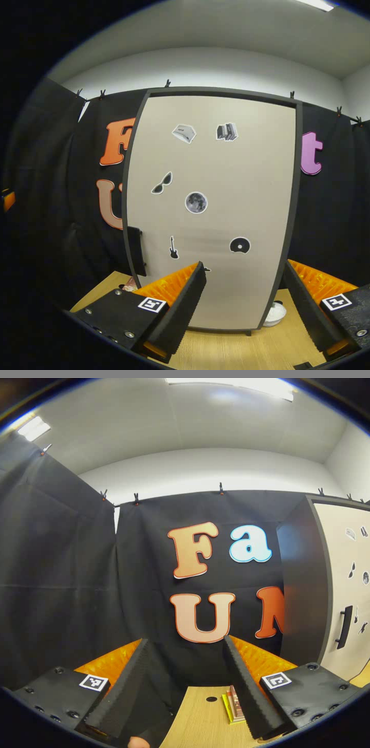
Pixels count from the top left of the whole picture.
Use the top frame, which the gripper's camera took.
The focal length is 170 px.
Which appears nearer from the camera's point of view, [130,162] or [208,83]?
[130,162]

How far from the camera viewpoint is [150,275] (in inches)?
12.54

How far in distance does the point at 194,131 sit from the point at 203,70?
1364 mm

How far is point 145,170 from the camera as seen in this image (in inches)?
12.36

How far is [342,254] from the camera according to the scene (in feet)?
2.15

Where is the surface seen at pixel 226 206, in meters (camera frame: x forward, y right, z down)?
(0.274, 0.072, 0.043)

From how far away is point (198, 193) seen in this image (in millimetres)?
287

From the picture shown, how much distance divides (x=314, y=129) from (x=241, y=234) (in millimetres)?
966

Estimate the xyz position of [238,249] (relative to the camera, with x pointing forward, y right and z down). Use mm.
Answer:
(268, 90, 137)

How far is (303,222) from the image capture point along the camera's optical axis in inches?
28.62

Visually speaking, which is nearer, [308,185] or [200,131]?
[200,131]

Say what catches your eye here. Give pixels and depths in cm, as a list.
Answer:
- cabinet (216, 215): 27.9 cm

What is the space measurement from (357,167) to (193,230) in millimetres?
1267

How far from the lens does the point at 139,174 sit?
1.043ft

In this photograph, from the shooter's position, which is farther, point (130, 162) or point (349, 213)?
point (349, 213)

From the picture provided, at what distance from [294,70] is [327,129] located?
1140mm

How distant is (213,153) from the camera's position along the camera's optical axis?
0.28 metres

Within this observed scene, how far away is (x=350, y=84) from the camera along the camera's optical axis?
0.90 meters
